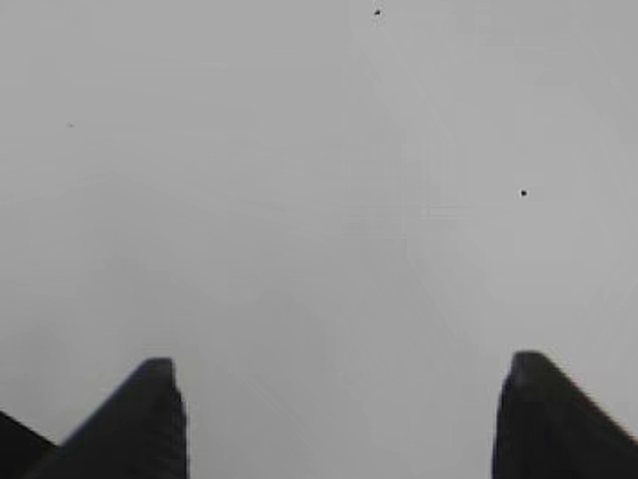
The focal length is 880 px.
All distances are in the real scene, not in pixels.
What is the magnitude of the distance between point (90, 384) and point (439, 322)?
152 mm

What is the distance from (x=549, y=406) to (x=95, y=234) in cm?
31.1

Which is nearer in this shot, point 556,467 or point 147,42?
point 556,467

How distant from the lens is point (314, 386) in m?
0.38

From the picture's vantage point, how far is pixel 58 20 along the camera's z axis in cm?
38.9

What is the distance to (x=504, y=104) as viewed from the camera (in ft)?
1.28

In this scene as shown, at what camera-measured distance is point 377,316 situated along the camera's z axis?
38.4 centimetres

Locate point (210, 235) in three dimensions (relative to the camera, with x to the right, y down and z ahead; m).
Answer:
(-0.047, -0.002, 0.385)

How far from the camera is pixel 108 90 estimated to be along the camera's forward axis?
1.272 feet

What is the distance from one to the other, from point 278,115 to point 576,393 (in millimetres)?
297

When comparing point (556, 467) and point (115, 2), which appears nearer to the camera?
point (556, 467)

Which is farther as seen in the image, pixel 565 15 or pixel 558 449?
pixel 565 15

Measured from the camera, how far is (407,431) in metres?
0.38

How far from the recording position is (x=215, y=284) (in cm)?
38.4

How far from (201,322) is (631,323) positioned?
7.40 inches

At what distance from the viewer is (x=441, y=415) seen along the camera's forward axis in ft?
1.26

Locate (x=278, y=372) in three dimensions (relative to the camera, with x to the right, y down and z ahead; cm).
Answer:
(-1.7, 5.7, 38.3)

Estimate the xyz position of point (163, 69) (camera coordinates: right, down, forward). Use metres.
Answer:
(-0.069, -0.076, 0.389)

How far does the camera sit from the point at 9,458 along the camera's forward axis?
1.290 feet

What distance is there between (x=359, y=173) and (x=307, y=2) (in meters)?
0.08
